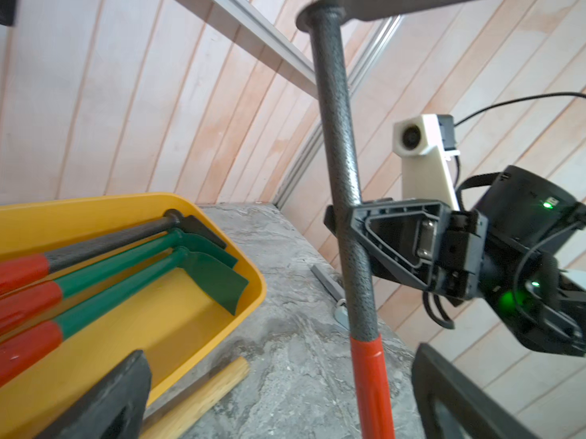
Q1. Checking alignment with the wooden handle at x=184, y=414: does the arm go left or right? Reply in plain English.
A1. Easy: left.

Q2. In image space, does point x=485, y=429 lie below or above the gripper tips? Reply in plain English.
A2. In the shot, point x=485, y=429 is below the gripper tips.

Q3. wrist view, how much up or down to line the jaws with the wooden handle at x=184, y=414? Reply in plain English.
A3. Just 21.9 centimeters down.

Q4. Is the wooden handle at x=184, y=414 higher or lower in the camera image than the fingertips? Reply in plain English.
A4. In the camera image, the wooden handle at x=184, y=414 appears lower than the fingertips.

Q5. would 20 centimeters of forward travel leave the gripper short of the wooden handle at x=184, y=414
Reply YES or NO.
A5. NO

